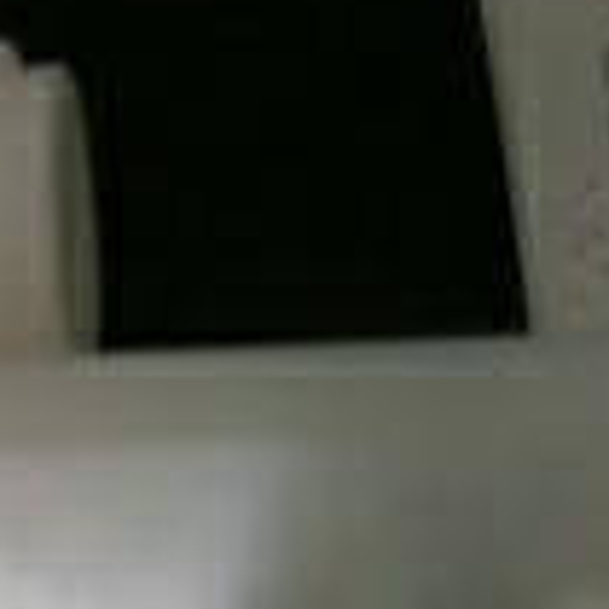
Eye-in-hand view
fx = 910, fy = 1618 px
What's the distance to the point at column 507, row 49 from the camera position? ~4.7 inches
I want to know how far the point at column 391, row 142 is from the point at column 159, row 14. ~1.3 inches
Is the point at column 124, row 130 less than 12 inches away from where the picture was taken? Yes
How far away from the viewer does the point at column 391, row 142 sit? ~5.1 inches
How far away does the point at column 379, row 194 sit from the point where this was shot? ~5.2 inches
